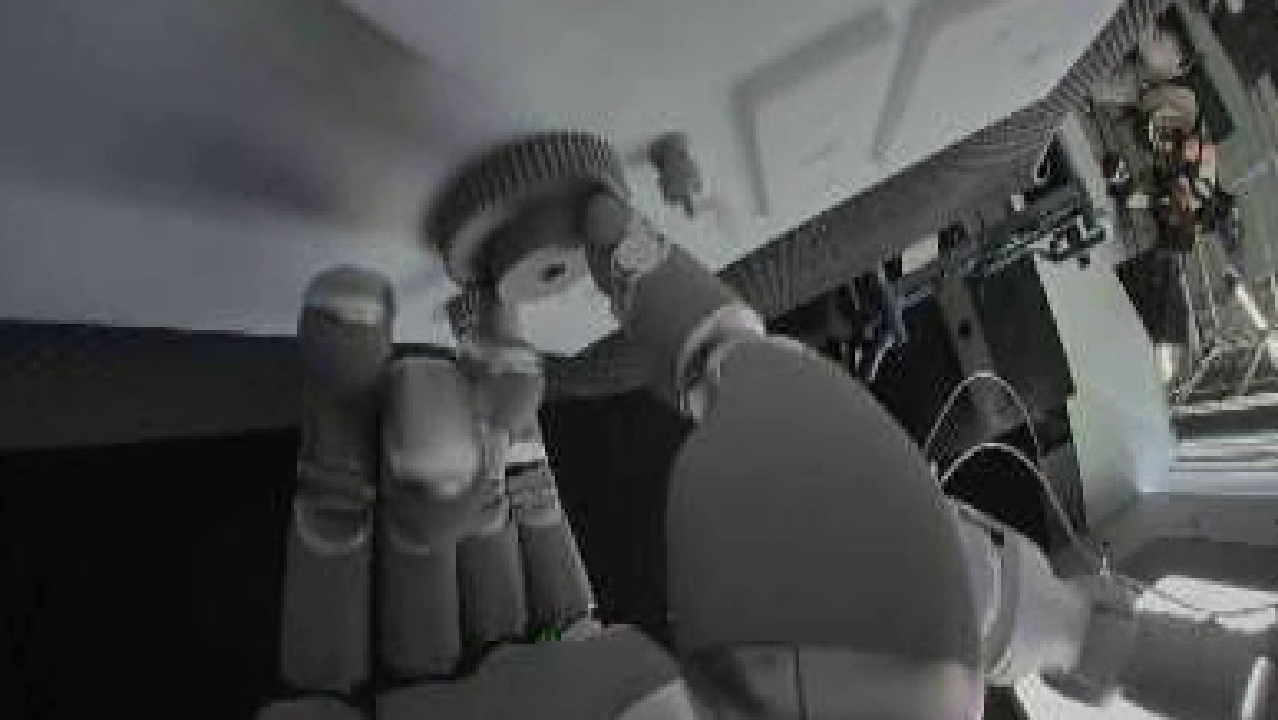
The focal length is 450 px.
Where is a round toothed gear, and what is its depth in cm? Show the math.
Position in the image: (513, 219)
Endpoints: (445, 260), (622, 171)
Apparent size = sqrt((622 - 445)^2 + (260 - 171)^2) = 198 px
Actual size ≈ 5.5 cm
Depth = focal length * actual size / apparent size = 450 * 5.5 / 198 = 12.5 cm
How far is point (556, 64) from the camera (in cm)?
8.4
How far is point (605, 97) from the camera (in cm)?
10.5
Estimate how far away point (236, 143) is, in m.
0.066
